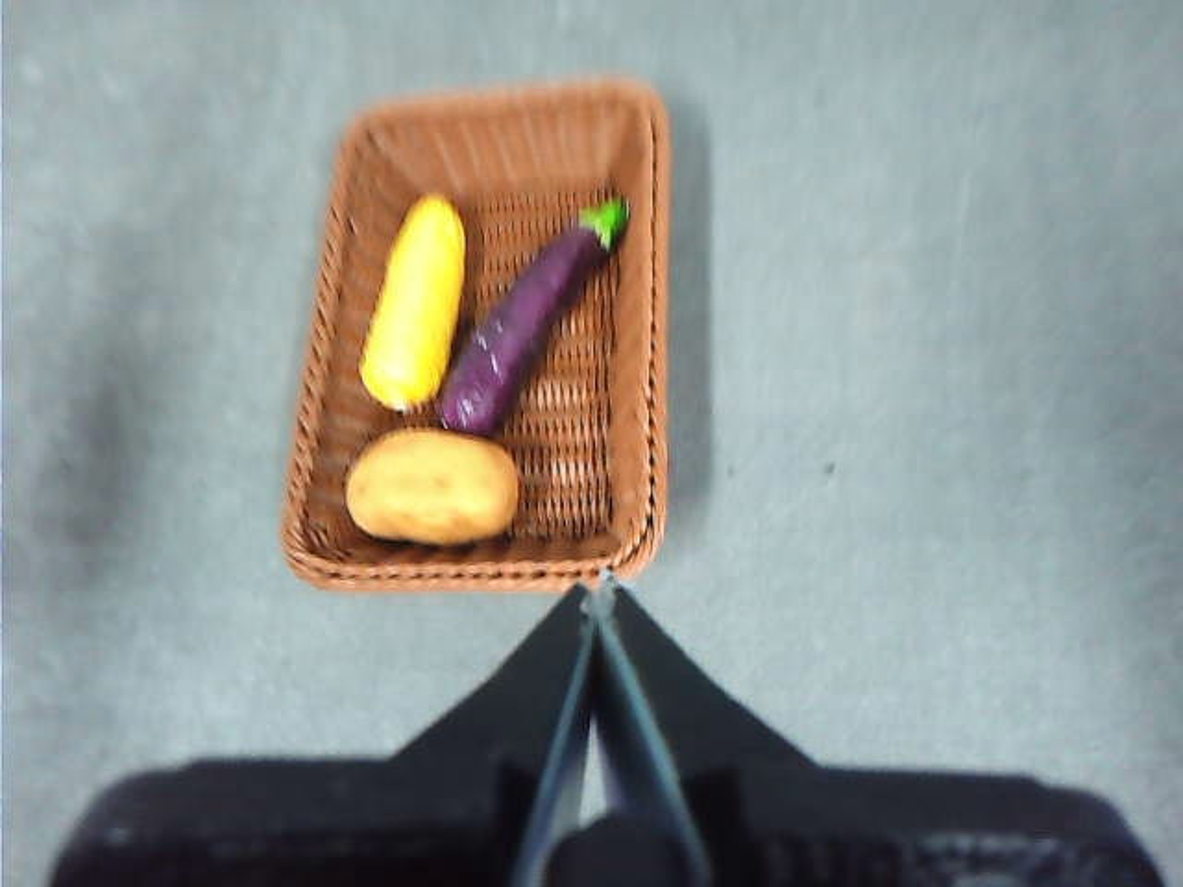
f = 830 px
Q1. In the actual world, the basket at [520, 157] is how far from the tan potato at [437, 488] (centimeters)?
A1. approx 21.9 centimeters

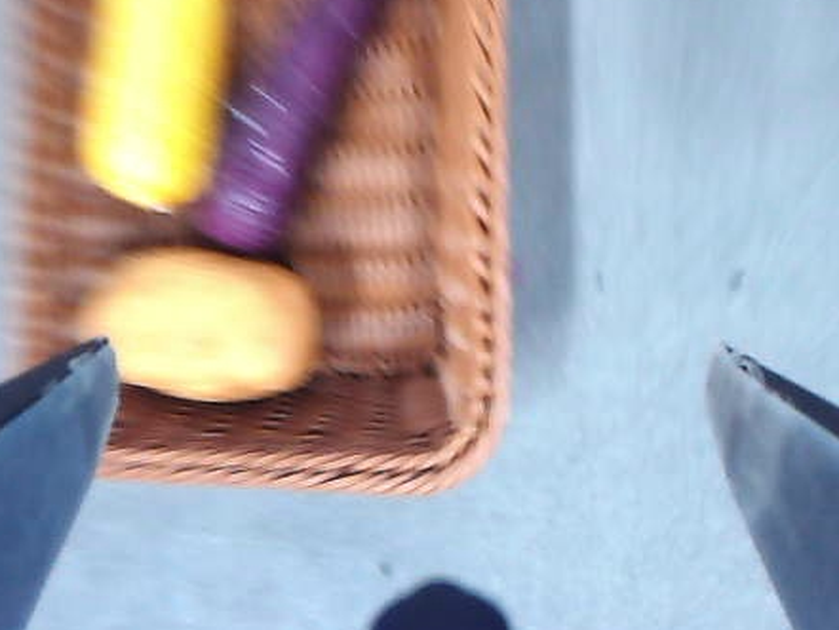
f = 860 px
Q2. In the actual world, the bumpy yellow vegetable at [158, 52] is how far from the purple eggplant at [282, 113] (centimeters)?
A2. approx 5.7 centimeters

